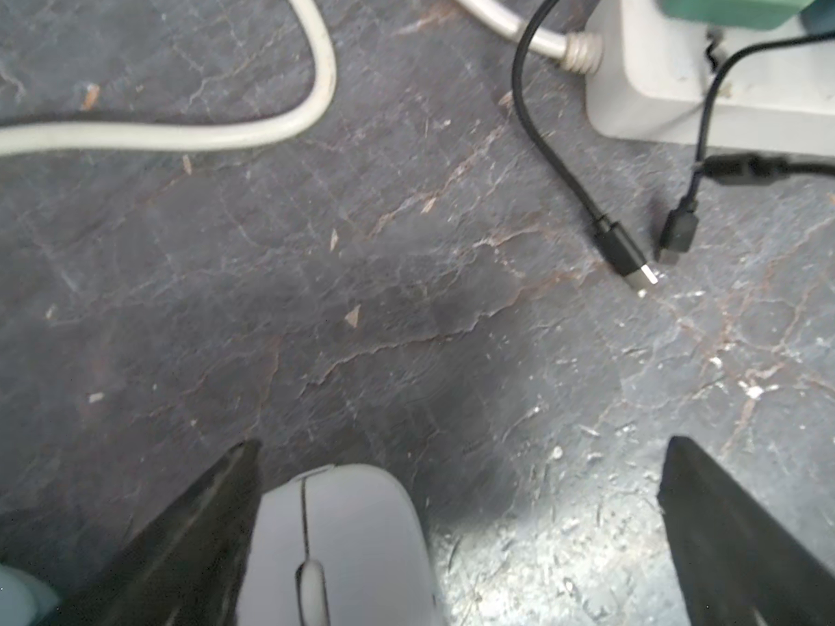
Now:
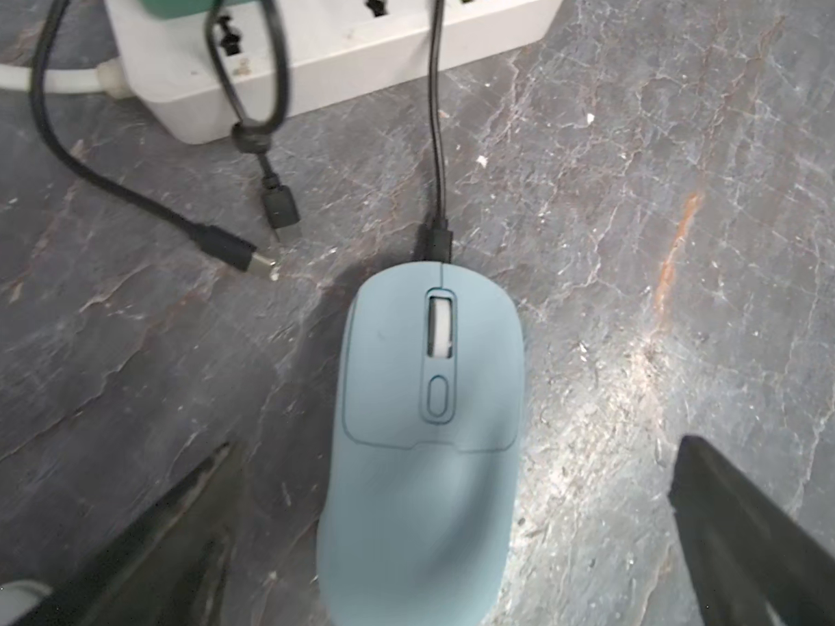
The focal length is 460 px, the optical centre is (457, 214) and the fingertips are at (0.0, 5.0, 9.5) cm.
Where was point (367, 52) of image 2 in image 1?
[833, 119]
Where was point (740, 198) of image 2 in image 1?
out of view
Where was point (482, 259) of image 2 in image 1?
out of view
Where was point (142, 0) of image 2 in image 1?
out of view
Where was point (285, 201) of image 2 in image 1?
[690, 228]
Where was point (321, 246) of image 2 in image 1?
[690, 283]
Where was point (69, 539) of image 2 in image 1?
[413, 450]
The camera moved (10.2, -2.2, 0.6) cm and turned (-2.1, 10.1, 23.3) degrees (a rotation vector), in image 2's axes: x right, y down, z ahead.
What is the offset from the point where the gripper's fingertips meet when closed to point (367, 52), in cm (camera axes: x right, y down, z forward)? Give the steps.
Same point in image 1: (833, 119)
Lens distortion: small
Without the rotation = (833, 119) rotated by (2.1, -10.1, -23.3) degrees = (657, 0)
Parallax in x = 657 - 367 = 290 px
Pixels from centre = 657 - 457 = 200 px
Depth = (focal length * move right - pixels from centre * move ahead) / parallax = (460 * 10.2 - 200 * 0.6) / 290 = (4692 - 120) / 290 = 4572 / 290 = 15.8 cm
Right of the camera: about -3.1 cm
Down from the camera: about -5.2 cm
From the fingertips = (right, down, depth) - fingertips = (-3.1, -5.2, 15.8) - (0.0, 5.0, 9.5) = (-3.1, -10.2, 6.3) cm
Is that point where the fingertips would close? no
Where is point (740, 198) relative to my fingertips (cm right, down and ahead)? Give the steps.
Same point in image 1: out of view, so can't triangulate
Estimated depth: about 20.2 cm
Right of the camera = (x - centre x) * depth / focal length = (740 - 457) * 20.2 / 460 = 12.4 cm
Down from the camera = (y - centre y) * depth / focal length = (198 - 214) * 20.2 / 460 = -0.7 cm
From the fingertips = (right, down, depth) - fingertips = (12.4, -0.7, 20.2) - (0.0, 5.0, 9.5) = (12.4, -5.7, 10.7) cm
Is that point where the fingertips would close? no
